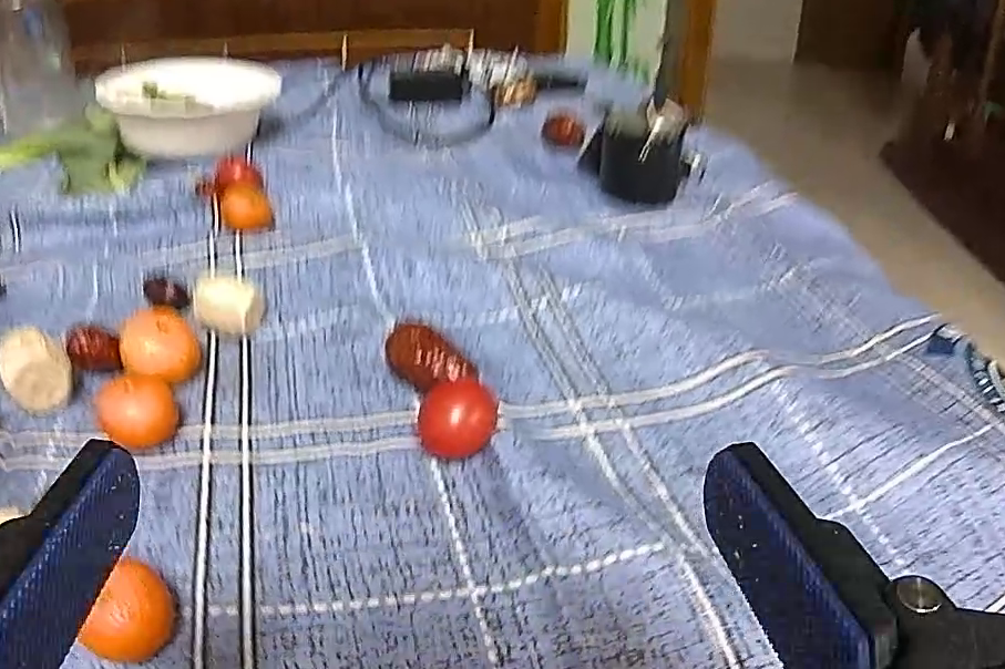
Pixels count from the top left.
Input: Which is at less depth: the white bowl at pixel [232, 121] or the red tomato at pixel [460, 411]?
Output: the red tomato
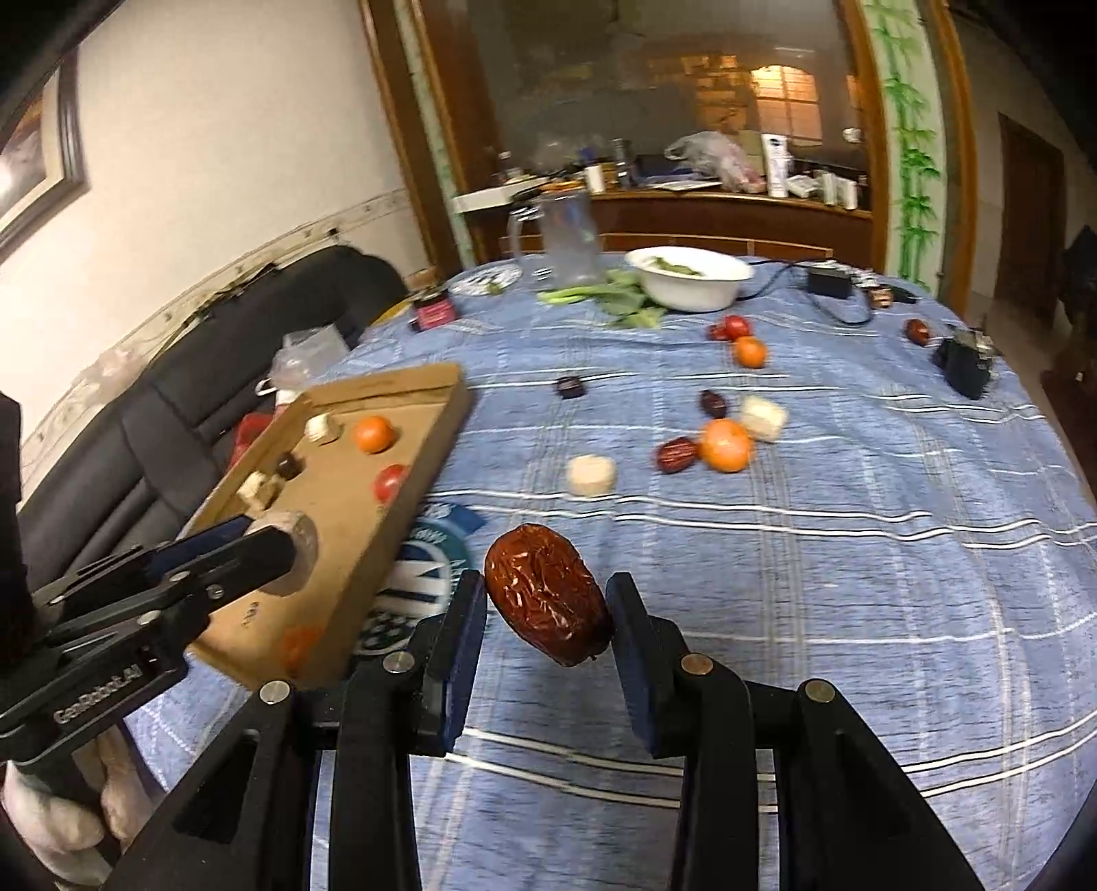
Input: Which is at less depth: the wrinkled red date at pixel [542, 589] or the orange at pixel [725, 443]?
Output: the wrinkled red date
